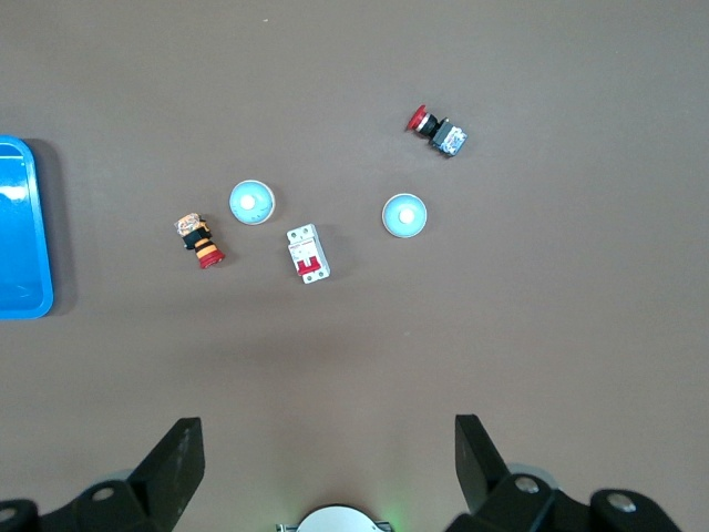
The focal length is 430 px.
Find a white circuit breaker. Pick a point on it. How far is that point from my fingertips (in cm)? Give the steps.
Where the fingertips would meet: at (328, 423), depth ≈ 16.4 cm
White circuit breaker: at (311, 265), depth ≈ 57.7 cm
Ahead = object depth − fingertip depth = 57.7 − 16.4 = 41.3 cm
Right of the fingertips ≈ -5.0 cm
Down from the fingertips ≈ -6.3 cm
Distance = √(ahead² + right² + down²) = √(41.3² + (-5.0)² + (-6.3)²) = 42.1 cm
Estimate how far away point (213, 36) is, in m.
0.59
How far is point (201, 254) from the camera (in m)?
0.61
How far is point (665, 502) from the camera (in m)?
0.69
